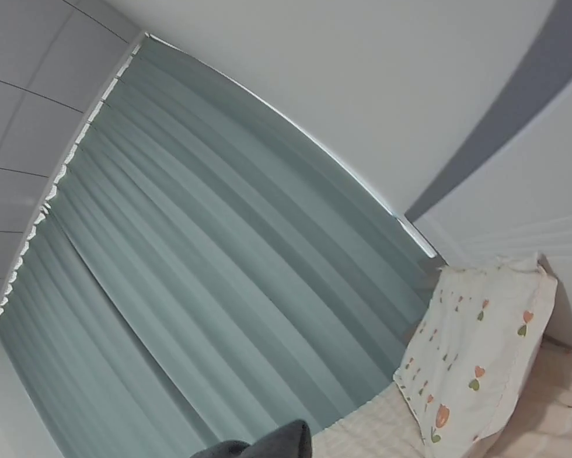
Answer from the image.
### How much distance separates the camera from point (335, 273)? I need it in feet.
5.1 ft

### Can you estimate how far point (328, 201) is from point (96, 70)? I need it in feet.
6.0 ft

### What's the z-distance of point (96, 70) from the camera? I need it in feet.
6.0 ft

